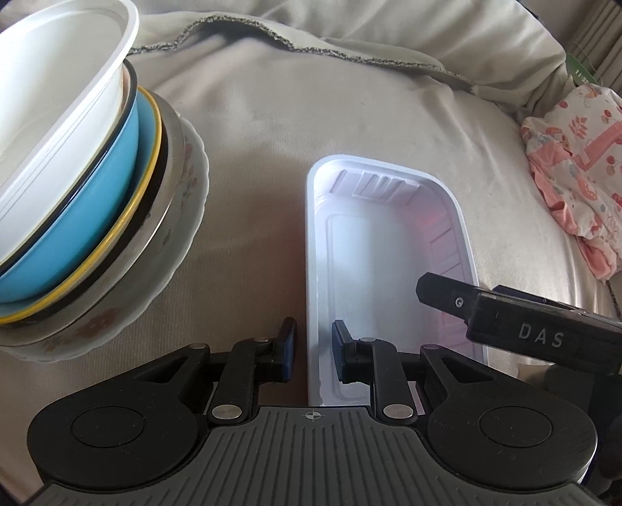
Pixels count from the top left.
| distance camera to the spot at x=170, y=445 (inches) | 1.8 |
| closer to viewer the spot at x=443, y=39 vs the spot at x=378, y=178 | spot at x=378, y=178 |
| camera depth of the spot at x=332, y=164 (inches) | 6.7 |
